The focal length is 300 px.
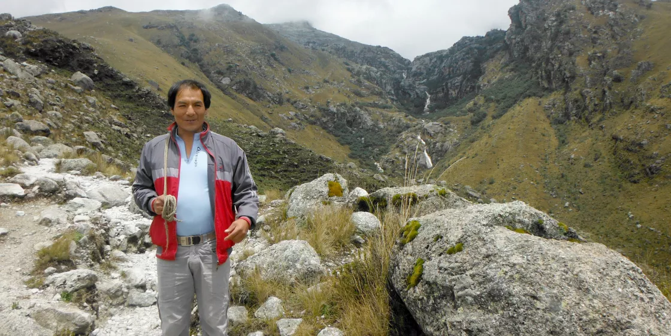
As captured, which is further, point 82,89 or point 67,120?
point 82,89

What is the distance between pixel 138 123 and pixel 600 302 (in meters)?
20.6

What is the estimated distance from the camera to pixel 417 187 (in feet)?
17.5

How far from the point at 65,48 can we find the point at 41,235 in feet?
70.8

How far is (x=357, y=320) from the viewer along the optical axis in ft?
8.82

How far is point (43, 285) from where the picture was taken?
325 cm

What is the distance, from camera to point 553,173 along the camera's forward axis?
6144 cm

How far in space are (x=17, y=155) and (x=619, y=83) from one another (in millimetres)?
94944

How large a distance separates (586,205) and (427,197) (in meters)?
64.7

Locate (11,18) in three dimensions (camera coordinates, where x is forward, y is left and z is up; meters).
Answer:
(22.02, 24.18, 11.10)

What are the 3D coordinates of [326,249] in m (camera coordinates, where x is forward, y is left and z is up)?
(4.58, 0.14, -1.27)

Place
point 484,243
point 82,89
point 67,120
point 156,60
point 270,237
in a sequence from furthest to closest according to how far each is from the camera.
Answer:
point 156,60
point 82,89
point 67,120
point 270,237
point 484,243

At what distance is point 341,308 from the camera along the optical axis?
3.04 meters

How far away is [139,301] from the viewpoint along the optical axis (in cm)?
359

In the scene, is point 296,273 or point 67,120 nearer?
point 296,273

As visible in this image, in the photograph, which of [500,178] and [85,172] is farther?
[500,178]

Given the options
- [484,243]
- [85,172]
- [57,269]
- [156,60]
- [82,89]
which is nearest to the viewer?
[484,243]

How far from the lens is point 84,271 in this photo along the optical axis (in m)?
3.50

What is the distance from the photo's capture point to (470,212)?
8.49 ft

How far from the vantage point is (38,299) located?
9.90 feet

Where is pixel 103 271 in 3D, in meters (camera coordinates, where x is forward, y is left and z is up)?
(4.02, 3.15, -1.41)

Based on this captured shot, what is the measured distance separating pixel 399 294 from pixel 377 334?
15.7 inches

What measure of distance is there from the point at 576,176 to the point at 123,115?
72.3 meters
